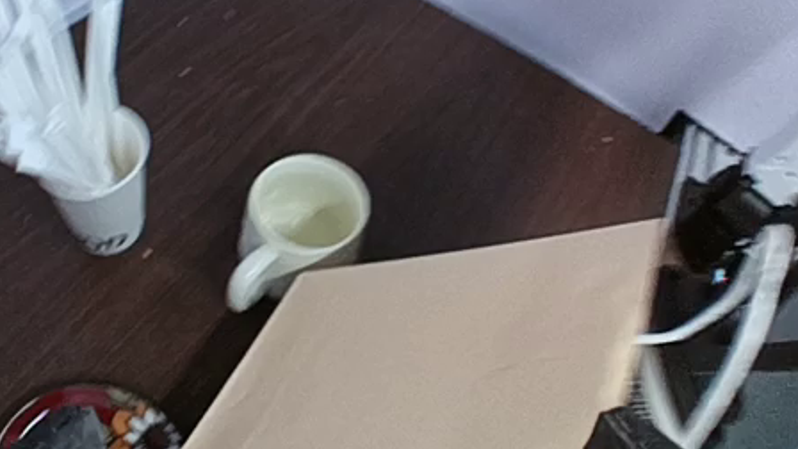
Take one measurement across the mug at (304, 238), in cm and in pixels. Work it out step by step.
Actual size ≈ 9.0 cm
Edges: (243, 225), (358, 250)
Size in pixels = √((358 − 243)² + (250 − 225)²) = 118 px
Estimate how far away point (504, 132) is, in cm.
66.5
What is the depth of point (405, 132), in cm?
63.8
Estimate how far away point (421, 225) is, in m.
0.566
